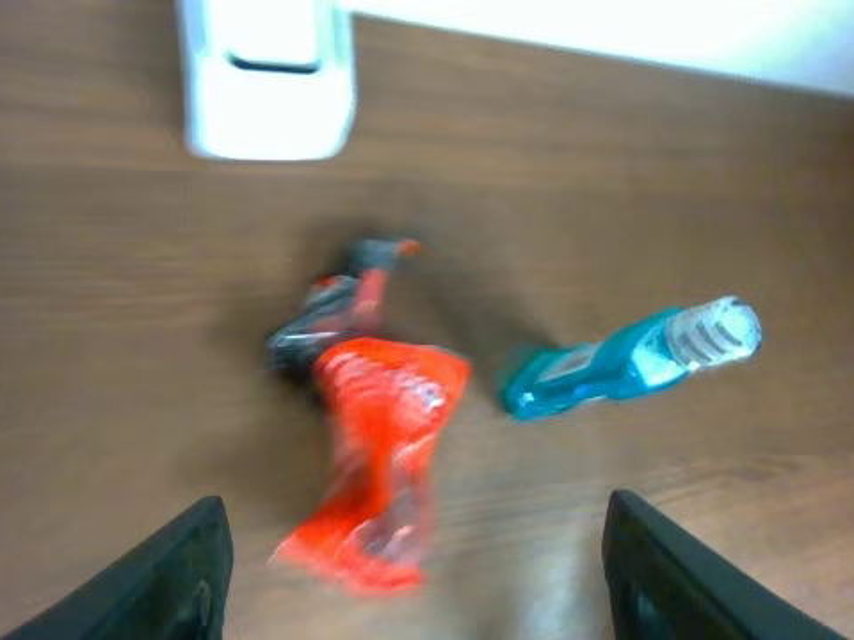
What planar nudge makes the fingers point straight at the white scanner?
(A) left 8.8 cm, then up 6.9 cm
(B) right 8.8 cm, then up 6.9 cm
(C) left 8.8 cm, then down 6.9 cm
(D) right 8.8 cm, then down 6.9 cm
A
